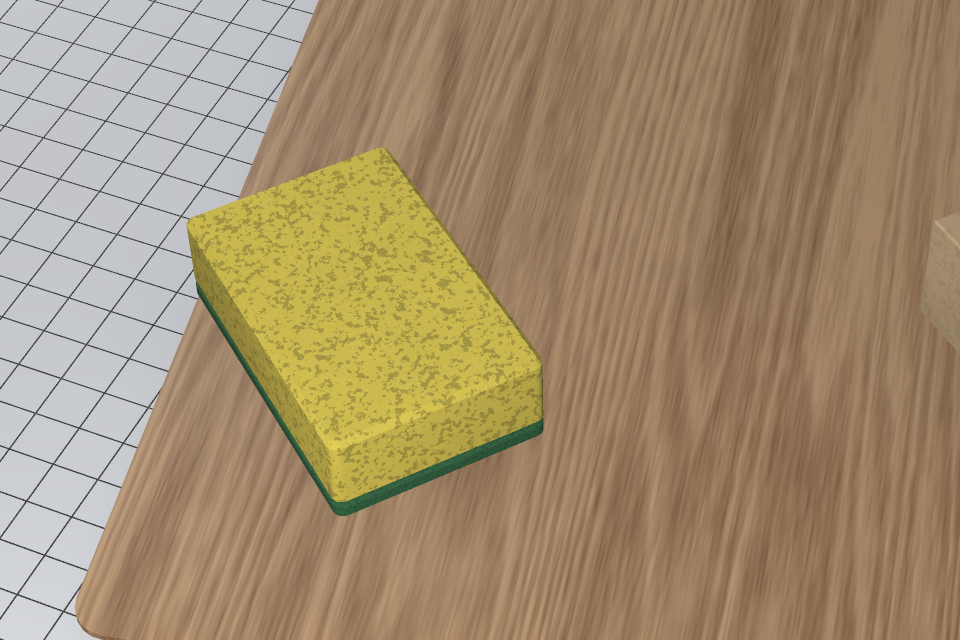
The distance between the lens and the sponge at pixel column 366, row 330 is 802 mm.
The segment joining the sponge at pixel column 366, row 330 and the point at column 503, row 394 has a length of 48 mm.
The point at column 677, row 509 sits 794 mm from the camera.
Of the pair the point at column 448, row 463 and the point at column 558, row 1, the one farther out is the point at column 558, row 1.
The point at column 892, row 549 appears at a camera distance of 781 mm.
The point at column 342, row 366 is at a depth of 792 mm.
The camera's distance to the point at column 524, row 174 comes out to 899 mm.
